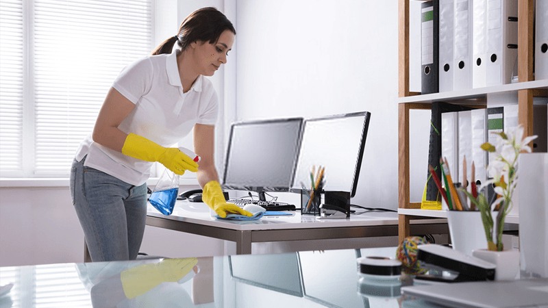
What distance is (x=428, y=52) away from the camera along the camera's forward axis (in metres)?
1.58

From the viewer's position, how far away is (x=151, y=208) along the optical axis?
231 centimetres

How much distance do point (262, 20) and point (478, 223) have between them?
8.63 ft

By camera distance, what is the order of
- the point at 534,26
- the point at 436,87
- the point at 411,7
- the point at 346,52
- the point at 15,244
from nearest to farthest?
1. the point at 534,26
2. the point at 436,87
3. the point at 411,7
4. the point at 346,52
5. the point at 15,244

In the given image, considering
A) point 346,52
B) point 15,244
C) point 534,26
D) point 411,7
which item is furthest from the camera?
point 15,244

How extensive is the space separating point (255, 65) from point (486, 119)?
2097 mm

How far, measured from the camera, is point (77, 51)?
3.52m

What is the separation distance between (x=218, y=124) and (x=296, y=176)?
4.53ft

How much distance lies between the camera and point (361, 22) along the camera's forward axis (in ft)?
7.91

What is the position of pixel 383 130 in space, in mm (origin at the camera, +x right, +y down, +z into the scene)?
(463, -100, 2270)

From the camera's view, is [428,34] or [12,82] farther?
[12,82]

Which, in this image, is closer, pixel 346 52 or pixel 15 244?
pixel 346 52

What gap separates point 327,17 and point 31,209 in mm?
2060

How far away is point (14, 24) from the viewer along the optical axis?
3.36 m

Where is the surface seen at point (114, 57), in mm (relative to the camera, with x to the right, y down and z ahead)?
(-1082, -659, 3637)

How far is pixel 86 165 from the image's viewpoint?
69.6 inches

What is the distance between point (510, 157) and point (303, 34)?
2.17 m

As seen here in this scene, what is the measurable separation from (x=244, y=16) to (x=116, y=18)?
0.89 m

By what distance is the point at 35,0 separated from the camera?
3418 millimetres

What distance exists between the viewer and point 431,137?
64.5 inches

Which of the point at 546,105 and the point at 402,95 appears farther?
the point at 402,95

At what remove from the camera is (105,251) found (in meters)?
1.75

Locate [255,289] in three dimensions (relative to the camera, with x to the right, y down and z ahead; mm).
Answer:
(-26, 192, 760)
